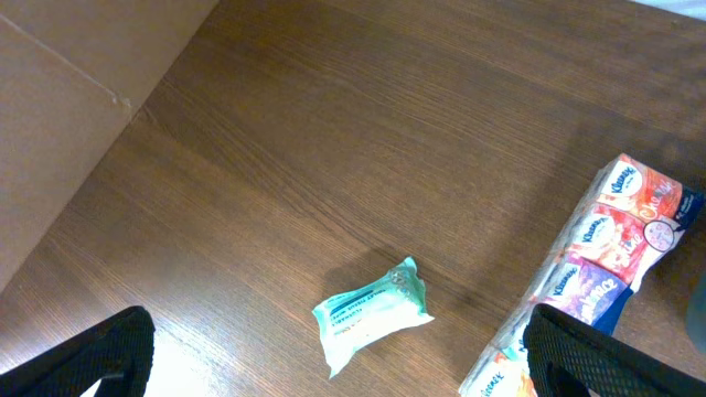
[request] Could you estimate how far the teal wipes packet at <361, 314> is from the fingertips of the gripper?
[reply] 261 mm
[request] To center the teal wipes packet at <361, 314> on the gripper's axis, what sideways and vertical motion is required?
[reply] 7 mm right and 179 mm down
